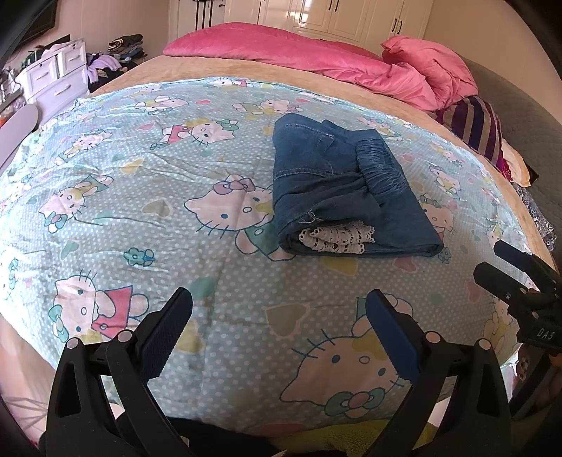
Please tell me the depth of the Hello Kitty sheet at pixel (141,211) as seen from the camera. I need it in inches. Maybe 7.3 inches.
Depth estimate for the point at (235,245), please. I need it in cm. Roughly 18.0 centimetres from the viewpoint.
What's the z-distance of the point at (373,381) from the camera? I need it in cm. 12.7 centimetres from the camera.
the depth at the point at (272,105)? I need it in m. Close to 0.382 metres.
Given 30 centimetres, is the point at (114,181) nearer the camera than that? Yes.
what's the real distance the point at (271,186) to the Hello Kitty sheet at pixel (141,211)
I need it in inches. About 5.6 inches.
